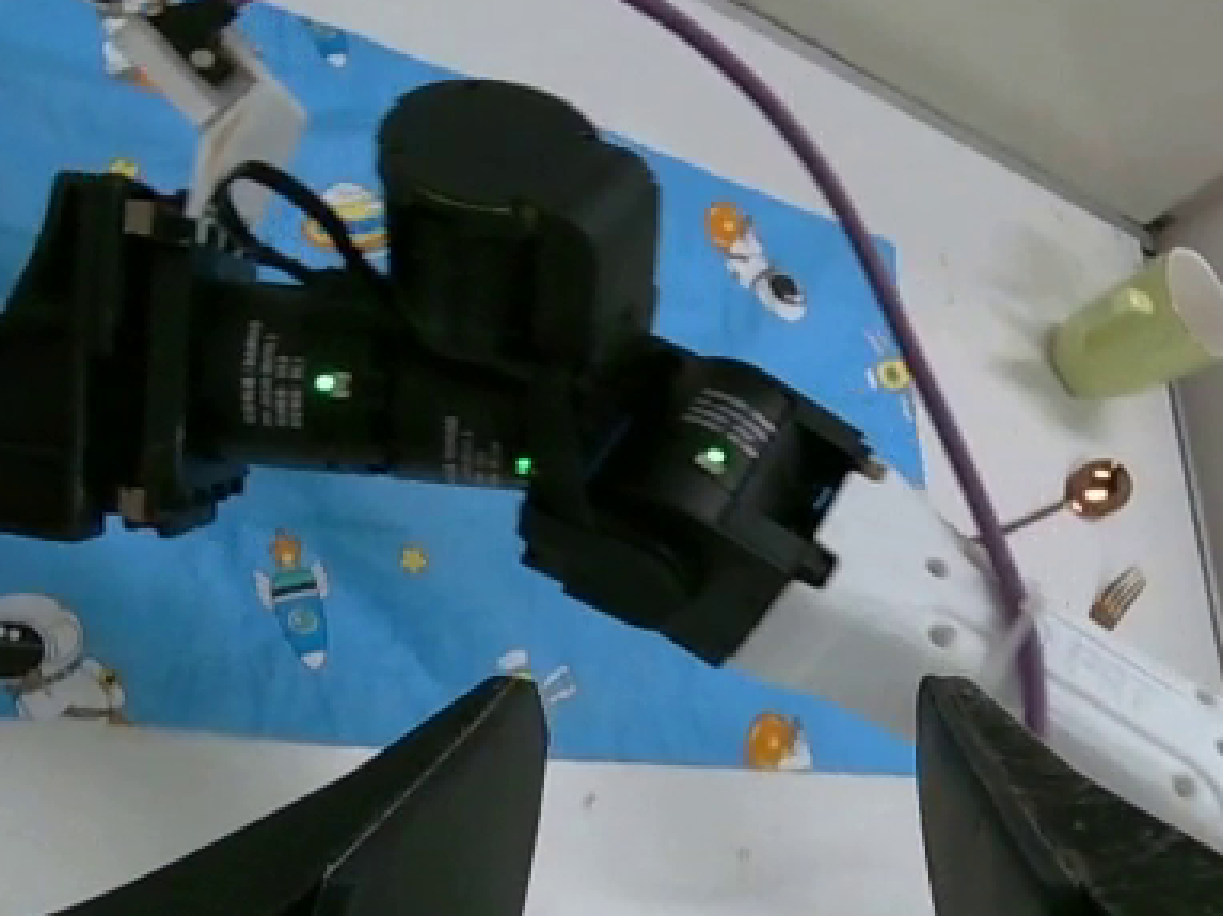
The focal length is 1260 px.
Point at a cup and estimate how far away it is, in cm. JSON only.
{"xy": [1163, 325], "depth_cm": 84.1}
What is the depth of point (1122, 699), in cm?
37.0
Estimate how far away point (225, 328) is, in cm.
35.3
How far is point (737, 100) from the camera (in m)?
0.79
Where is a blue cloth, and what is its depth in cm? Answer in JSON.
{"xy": [337, 606], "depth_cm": 51.4}
